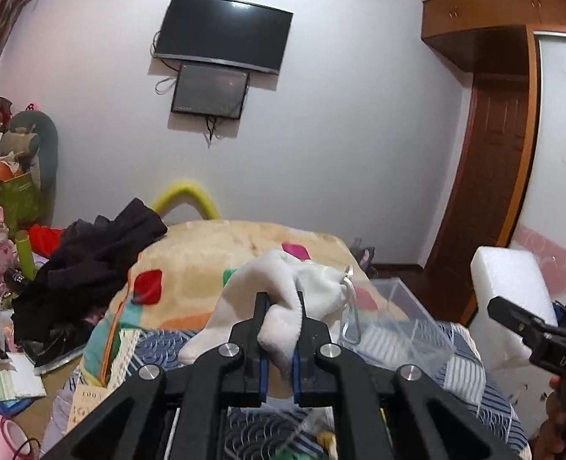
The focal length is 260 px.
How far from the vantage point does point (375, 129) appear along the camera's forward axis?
162.6cm

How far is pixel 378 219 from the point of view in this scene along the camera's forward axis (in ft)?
6.319

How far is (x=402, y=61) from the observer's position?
4.827ft

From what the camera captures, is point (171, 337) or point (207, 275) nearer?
point (171, 337)

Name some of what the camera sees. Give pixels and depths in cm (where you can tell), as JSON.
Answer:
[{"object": "wall television", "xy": [224, 34], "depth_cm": 109.9}, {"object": "white pouch", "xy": [281, 296]}, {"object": "clear box", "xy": [403, 321]}, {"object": "smaller screen", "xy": [210, 91], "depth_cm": 121.6}]

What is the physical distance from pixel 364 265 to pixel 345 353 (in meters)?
1.707

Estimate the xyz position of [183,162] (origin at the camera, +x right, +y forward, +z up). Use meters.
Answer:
(-0.572, 1.391, 0.393)

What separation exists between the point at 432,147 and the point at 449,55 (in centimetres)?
87.7

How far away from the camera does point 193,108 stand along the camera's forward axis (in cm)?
122.9

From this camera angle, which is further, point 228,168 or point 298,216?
point 298,216

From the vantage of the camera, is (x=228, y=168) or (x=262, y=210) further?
(x=262, y=210)

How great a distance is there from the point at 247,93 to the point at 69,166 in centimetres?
118.2

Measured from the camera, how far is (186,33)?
1040mm

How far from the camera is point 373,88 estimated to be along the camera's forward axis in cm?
150.7

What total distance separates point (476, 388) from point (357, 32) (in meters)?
1.905

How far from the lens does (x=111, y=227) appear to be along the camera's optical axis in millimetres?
726

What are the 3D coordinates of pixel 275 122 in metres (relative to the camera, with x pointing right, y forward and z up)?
(-0.044, 1.448, 0.639)

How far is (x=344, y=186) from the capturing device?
5.694 feet
